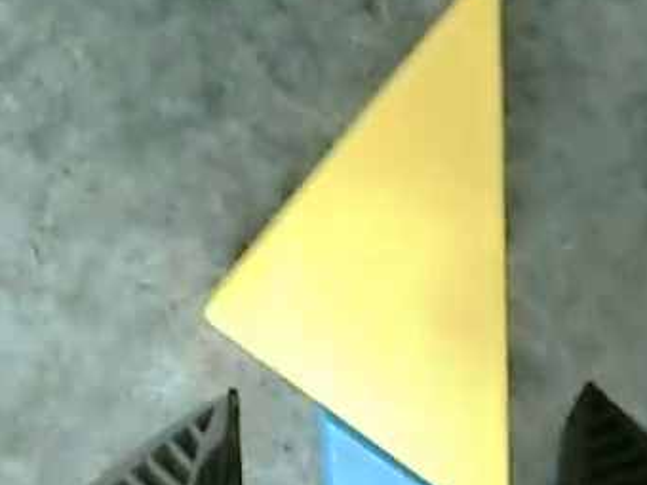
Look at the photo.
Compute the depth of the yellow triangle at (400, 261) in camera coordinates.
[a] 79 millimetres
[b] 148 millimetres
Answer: b
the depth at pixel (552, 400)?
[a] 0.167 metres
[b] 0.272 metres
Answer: a
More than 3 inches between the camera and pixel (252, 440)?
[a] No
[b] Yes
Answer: b
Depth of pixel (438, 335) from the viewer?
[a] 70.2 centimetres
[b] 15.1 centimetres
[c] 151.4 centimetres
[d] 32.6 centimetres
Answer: b
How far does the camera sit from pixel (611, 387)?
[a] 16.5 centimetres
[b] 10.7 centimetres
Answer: a
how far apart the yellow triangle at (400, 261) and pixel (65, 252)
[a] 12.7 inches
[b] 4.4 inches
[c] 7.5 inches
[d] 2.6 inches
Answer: d
